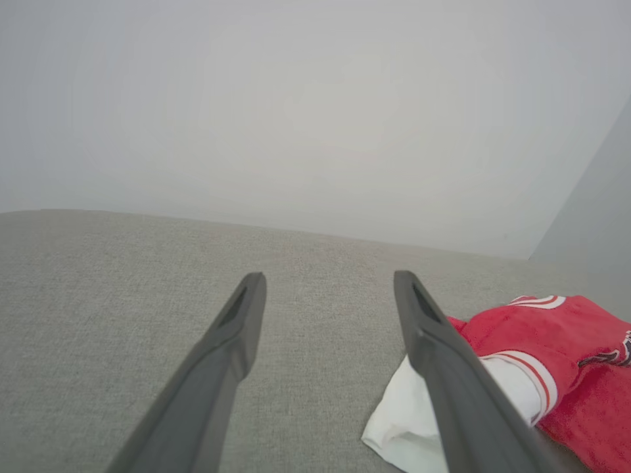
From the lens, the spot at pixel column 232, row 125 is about 50.7 centimetres away.
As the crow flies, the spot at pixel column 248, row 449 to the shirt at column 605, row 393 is 24.8 centimetres.
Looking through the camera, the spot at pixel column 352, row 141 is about 54.6 centimetres away.
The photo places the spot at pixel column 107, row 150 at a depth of 50.6 centimetres.
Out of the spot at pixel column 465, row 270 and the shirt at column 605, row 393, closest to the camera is the shirt at column 605, row 393.
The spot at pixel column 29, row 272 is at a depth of 29.0 centimetres.
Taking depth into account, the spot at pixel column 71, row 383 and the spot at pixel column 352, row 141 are 47.6 centimetres apart.
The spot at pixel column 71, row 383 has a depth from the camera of 20.8 centimetres.
